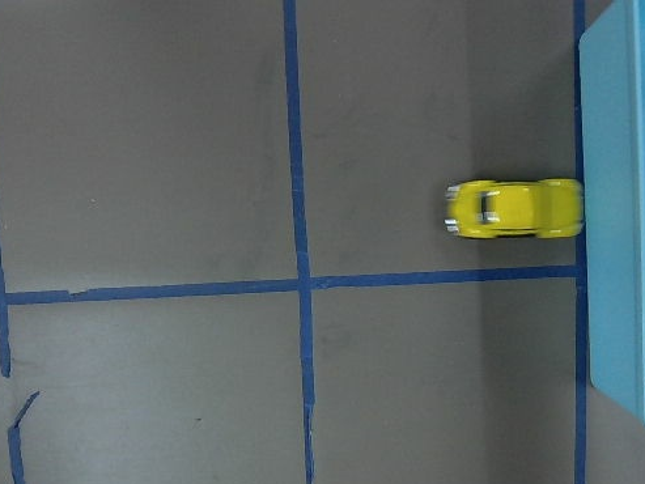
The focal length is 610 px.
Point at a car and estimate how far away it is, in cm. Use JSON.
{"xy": [543, 208], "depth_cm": 49.4}
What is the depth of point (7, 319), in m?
0.497
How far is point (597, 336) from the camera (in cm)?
51.5
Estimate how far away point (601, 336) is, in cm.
50.9
